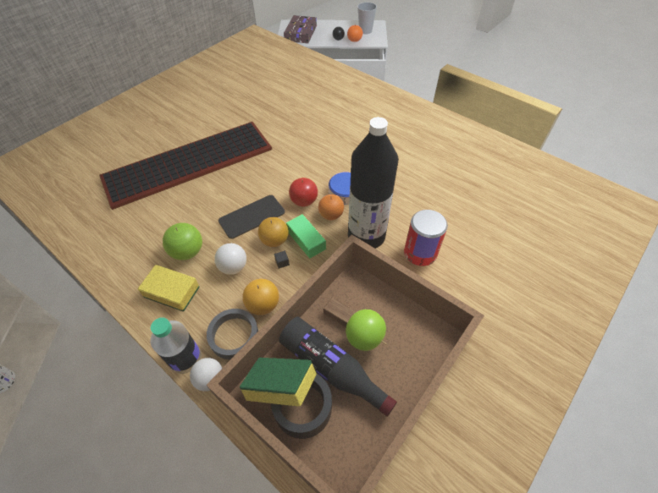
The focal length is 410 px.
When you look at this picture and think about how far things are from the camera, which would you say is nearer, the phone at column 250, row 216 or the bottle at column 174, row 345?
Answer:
The bottle.
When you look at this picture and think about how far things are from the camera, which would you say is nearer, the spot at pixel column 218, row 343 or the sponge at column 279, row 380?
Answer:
The sponge at column 279, row 380.
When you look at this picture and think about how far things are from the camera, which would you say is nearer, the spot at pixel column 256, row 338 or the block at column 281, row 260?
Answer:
The spot at pixel column 256, row 338.
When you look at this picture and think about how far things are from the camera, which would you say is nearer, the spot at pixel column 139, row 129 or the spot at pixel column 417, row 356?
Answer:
The spot at pixel column 417, row 356.
